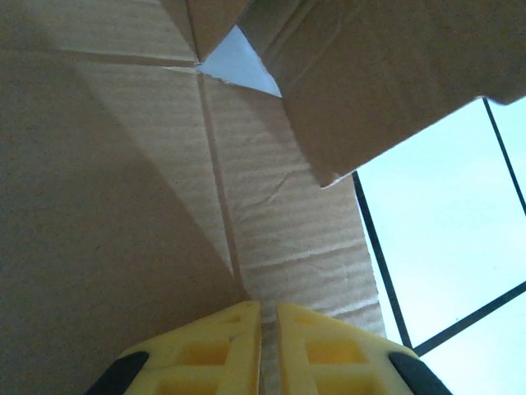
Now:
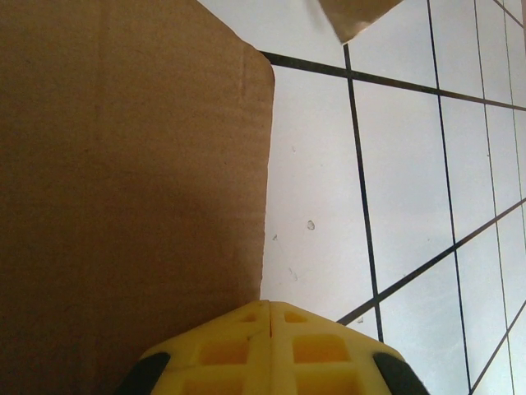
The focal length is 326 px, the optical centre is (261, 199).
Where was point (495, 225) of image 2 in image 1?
out of view
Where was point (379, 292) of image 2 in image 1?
[416, 344]
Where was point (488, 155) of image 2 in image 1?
out of view
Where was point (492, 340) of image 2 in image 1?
out of view
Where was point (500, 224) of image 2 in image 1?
out of view
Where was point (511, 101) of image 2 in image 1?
out of view
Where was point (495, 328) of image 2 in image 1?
out of view
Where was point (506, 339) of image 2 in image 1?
out of view
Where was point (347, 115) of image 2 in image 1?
hidden
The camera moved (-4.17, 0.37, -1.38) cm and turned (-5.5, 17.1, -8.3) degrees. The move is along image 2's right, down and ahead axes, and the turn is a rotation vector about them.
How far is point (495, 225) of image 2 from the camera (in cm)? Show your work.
In image 1: out of view, so can't triangulate
Depth ≈ 27.3 cm
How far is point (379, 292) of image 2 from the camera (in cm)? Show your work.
In image 1: (416, 344)
Lens distortion: small
Corrected for the turn = (416, 344) rotated by (5.5, -17.1, 8.3) degrees = (288, 310)
Parallax in x = 288 − 379 = -91 px
Pixels from centre = 288 − 261 = 27 px
Depth = (focal length × move right − pixels from centre × move ahead) ÷ parallax = (326 × (-4.17) − 27 × (-1.38)) ÷ (-91) = (-1359.42 − (-37.26)) ÷ (-91) = -1322.16 ÷ (-91) = 14.5 cm
